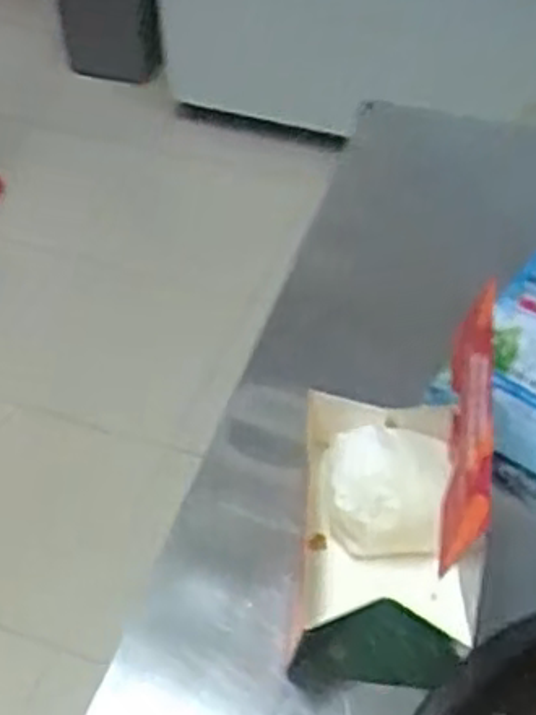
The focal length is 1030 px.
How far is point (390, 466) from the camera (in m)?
0.544
